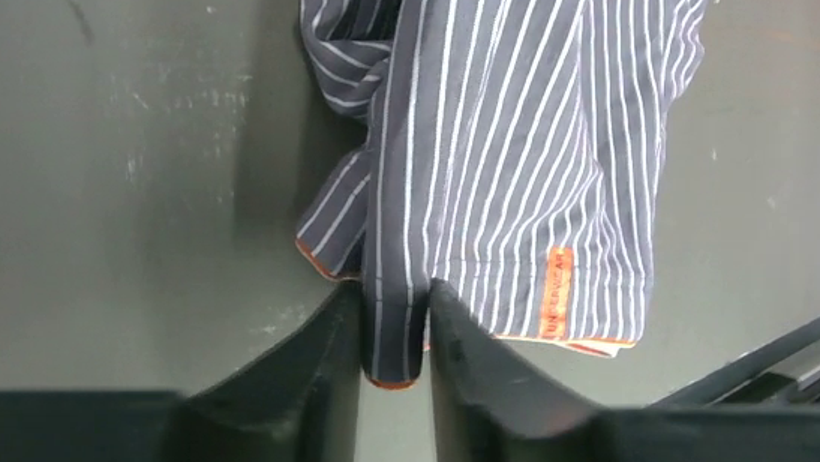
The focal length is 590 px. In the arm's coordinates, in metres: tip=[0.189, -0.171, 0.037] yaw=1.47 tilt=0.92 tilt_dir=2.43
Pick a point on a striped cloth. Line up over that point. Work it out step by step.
Striped cloth: pixel (504, 8)
Spot straight below the gripper: (393, 293)
Error right in the picture ≈ 0.029 m
Error up in the picture ≈ 0.071 m
Picture right, in the arm's axes = (cos(yaw), sin(yaw)) = (cos(1.47), sin(1.47)) = (0.101, 0.995)
Picture up, in the arm's axes = (-sin(yaw), cos(yaw)) = (-0.995, 0.101)
Move = error right × picture right + error up × picture up = 0.029 × (0.101, 0.995) + 0.071 × (-0.995, 0.101) = (-0.068, 0.036) m
Goal = tip + move = (0.189, -0.171) + (-0.068, 0.036) = (0.121, -0.135) m
Distance to move = √((-0.068)² + 0.036²) = 0.077 m
Lined up to begin with (within 0.02 m)? 0.077 ≥ 0.02, so no
